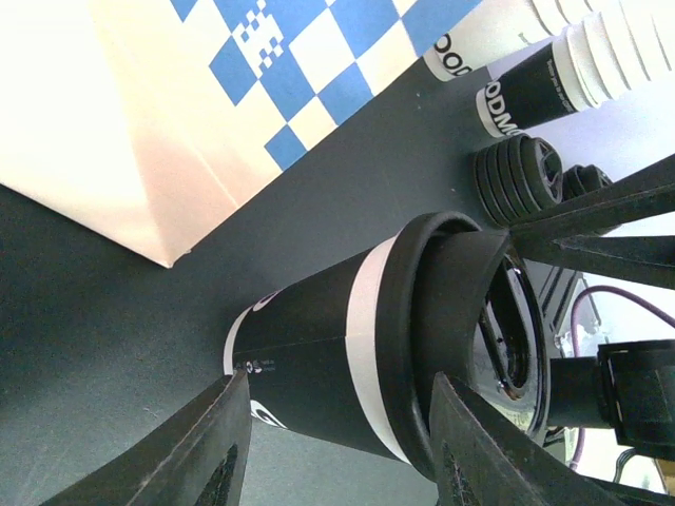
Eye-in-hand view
In this image, the depth of the point at (252, 267) is roughly two hundred seventeen millimetres.
The 3D distance between the point at (252, 267) and the takeout coffee near (306, 359) comes to ninety-two millimetres.
The takeout coffee near (306, 359) is at a depth of one hundred thirty-six millimetres.
From the viewpoint of this photo, the point at (198, 442) is sixty-four millimetres away.
The camera is separated from the point at (295, 474) by two hundred seven millimetres.
